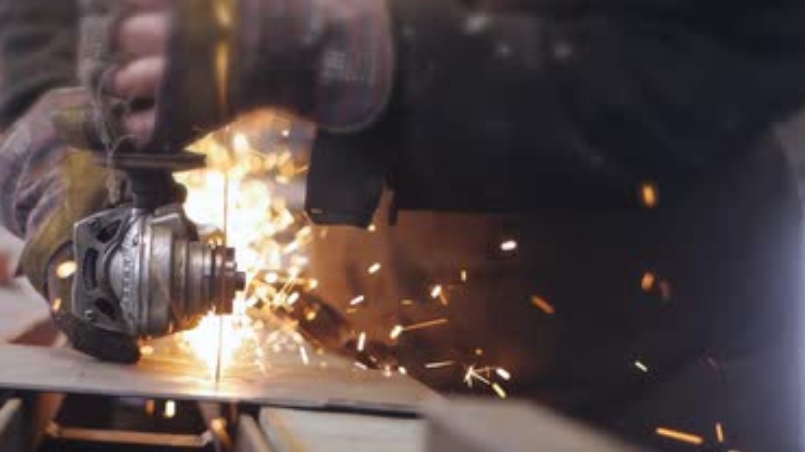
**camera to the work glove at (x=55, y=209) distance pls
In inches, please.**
Around 32.8 inches.

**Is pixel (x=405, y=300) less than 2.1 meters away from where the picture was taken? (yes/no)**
Yes.

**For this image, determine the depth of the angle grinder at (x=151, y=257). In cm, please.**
Around 72.6 centimeters.

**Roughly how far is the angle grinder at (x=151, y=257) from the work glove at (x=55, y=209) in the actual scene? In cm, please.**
Around 13.1 centimeters.

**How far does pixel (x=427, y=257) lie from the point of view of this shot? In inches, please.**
Around 32.3 inches.

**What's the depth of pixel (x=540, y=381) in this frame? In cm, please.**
Around 77.7 centimeters.

